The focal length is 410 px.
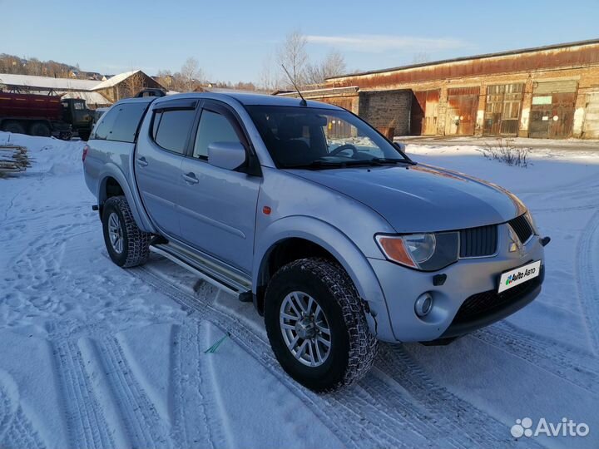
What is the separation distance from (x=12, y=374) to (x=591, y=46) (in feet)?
91.0

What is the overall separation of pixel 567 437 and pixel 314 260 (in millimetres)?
1683

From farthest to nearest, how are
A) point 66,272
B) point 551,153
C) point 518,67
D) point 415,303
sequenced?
point 518,67 → point 551,153 → point 66,272 → point 415,303

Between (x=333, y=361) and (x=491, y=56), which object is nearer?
(x=333, y=361)

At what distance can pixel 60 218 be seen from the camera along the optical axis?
23.0 feet

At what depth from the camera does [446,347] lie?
309cm

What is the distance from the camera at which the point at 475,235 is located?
7.73ft

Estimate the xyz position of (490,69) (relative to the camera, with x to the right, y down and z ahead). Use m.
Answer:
(11.88, -9.65, 25.47)

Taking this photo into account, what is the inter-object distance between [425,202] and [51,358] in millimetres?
2741

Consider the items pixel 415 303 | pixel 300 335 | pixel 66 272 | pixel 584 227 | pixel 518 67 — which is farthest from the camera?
pixel 518 67

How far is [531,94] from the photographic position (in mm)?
23984

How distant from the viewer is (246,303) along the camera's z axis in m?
3.85

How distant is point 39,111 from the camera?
2308 centimetres

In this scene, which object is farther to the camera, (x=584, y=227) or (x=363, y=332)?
(x=584, y=227)

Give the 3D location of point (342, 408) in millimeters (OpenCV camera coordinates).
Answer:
(256, 1101, 2445)

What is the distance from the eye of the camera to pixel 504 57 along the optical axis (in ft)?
81.3

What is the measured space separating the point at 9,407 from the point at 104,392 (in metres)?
0.50

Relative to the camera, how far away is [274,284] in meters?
2.68

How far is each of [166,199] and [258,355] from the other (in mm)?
1725

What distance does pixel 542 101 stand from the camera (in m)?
23.7

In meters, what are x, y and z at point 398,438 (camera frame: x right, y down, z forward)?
(0.54, 1.16, 2.22)

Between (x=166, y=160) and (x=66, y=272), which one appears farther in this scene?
(x=66, y=272)

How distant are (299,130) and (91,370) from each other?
2.33m
